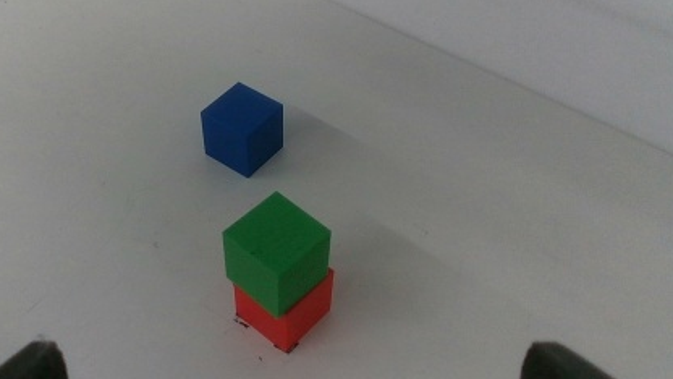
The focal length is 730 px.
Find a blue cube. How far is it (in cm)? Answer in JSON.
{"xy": [243, 123], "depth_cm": 58.7}
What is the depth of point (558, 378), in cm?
10.1
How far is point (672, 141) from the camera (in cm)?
60.7
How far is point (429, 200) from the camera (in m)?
0.591
